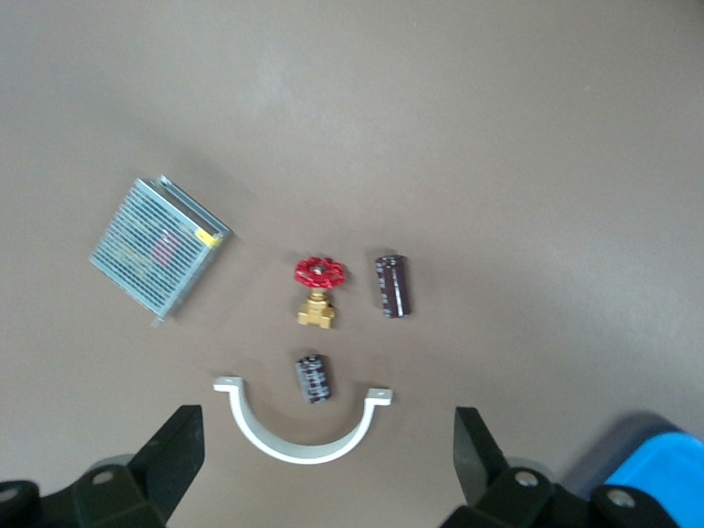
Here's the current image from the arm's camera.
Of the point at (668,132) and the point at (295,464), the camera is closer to the point at (668,132).
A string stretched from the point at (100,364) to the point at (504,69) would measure 564mm.
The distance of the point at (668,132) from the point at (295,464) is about 533mm.
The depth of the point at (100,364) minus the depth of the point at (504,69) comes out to 113mm.
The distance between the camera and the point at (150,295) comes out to 467mm.
